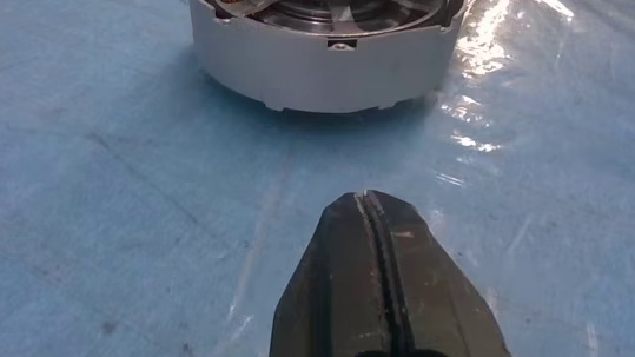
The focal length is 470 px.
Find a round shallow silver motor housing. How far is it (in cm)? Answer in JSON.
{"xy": [325, 11], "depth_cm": 14.4}
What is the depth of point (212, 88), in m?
0.165
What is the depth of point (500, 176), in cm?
14.1
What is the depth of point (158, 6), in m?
0.211
